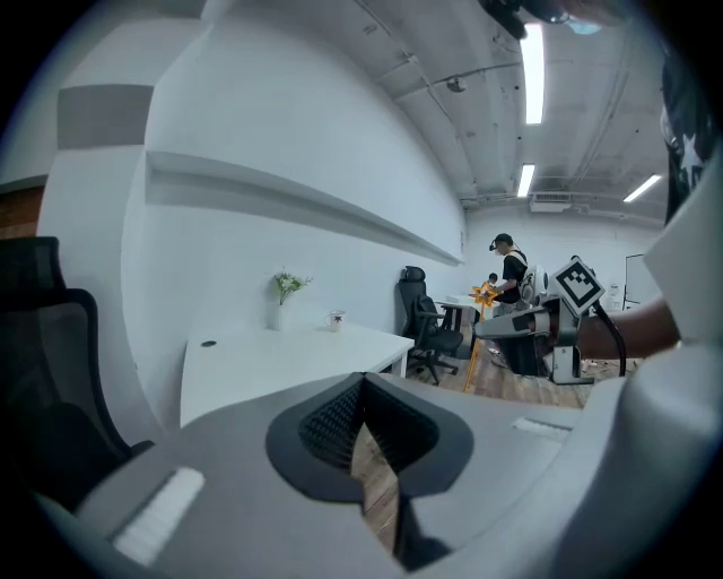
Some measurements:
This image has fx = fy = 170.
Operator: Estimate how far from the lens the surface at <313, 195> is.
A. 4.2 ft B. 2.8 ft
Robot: B
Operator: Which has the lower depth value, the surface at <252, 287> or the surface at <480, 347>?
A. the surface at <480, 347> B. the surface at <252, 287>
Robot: B
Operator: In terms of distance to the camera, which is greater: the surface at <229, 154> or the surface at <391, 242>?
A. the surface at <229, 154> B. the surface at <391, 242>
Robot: B
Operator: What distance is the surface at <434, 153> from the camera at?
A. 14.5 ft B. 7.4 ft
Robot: B
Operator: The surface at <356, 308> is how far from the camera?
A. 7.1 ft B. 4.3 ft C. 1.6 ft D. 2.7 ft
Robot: B
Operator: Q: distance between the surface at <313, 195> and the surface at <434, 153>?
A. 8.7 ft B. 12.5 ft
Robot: A
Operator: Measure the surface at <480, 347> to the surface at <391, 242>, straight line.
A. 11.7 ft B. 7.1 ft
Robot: B
